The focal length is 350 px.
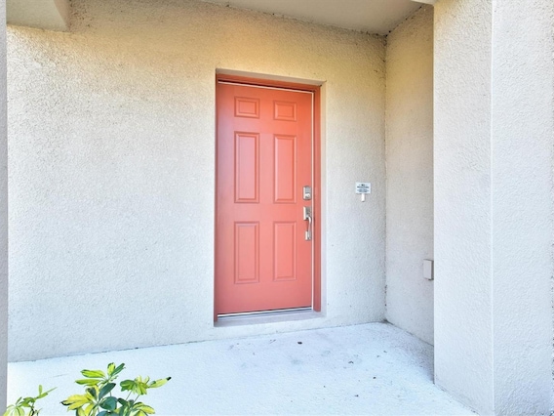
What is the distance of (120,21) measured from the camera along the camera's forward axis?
252 centimetres

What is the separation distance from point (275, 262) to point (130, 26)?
7.04 ft

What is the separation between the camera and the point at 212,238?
107 inches

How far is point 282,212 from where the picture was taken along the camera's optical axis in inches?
120

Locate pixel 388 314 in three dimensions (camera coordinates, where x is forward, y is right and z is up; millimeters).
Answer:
(3118, 1009, -965)

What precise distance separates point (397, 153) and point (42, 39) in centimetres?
283

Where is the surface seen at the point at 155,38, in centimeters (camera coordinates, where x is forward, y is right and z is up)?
(258, -91, 126)

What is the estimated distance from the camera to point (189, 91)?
8.70ft

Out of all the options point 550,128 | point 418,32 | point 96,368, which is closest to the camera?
point 550,128

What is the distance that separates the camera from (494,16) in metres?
1.71

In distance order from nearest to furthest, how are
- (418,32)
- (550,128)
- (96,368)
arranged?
(550,128), (96,368), (418,32)

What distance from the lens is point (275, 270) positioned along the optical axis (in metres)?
3.02

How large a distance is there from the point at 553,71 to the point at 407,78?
119cm

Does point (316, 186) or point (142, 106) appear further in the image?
point (316, 186)

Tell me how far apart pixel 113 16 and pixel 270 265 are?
7.39 feet

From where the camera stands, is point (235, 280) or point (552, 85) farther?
point (235, 280)

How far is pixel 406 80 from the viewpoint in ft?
9.56

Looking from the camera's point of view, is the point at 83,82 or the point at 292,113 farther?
the point at 292,113

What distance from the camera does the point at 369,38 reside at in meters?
3.11

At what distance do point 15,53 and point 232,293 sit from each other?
7.60 feet

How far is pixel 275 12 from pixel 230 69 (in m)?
0.61

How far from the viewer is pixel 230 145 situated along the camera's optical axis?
290 cm

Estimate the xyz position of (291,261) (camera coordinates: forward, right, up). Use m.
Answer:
(3.07, 0.13, -0.47)
